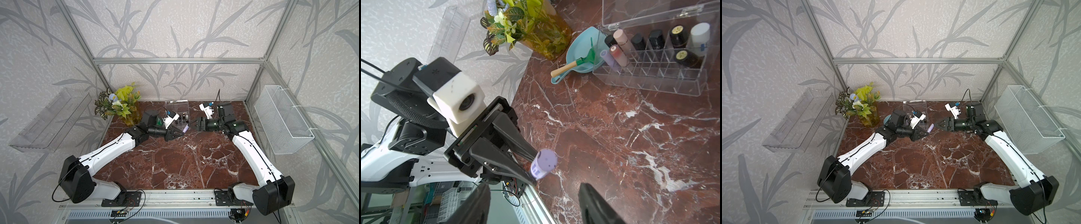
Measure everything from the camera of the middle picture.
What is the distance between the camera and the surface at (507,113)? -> 20.7cm or so.
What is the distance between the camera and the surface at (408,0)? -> 48.2cm or so.
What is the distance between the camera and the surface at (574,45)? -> 50.1cm or so.
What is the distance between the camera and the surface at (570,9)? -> 58.2cm or so.
